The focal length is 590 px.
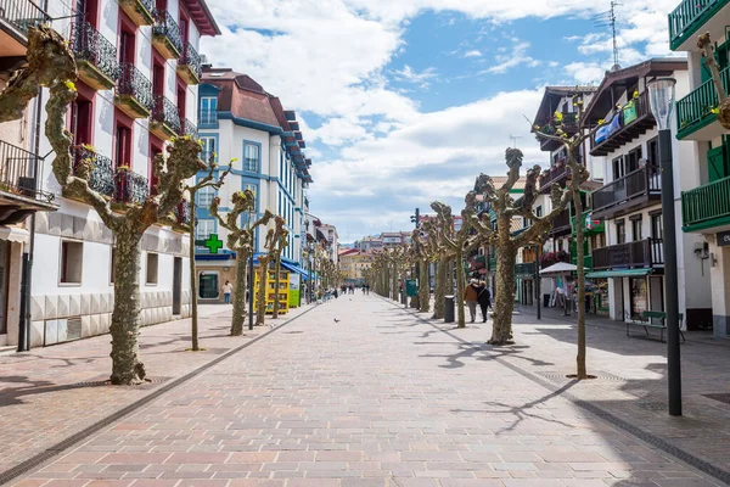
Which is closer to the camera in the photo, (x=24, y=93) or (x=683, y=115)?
(x=24, y=93)

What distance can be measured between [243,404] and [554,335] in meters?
13.2

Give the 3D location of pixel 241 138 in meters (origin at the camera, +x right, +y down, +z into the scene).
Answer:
(-9.38, -8.00, 44.62)

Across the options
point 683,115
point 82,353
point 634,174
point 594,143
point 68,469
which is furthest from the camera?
point 594,143

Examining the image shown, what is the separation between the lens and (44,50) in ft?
23.0

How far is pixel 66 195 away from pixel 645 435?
45.3 ft

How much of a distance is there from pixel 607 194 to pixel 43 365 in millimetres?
23134

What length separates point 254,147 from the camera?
4556 centimetres

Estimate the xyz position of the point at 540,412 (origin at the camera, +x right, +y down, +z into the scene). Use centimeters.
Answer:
(220, 210, 734)

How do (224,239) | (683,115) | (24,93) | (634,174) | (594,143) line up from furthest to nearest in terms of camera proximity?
(224,239)
(594,143)
(634,174)
(683,115)
(24,93)

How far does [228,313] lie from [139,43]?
45.7ft

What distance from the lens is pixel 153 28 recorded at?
20469mm

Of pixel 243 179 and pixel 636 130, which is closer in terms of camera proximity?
pixel 636 130

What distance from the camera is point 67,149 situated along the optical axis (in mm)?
8359

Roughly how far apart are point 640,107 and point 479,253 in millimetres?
46290

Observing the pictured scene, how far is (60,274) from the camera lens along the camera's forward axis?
48.6 feet

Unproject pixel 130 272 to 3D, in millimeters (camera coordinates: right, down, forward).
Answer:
(-3682, 450, 9234)

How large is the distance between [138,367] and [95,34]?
35.6 ft

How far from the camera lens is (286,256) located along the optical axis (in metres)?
53.6

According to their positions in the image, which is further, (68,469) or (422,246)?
(422,246)

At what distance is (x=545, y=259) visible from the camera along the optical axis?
3903 centimetres

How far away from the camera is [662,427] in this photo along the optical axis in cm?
632

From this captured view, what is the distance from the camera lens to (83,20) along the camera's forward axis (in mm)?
15484
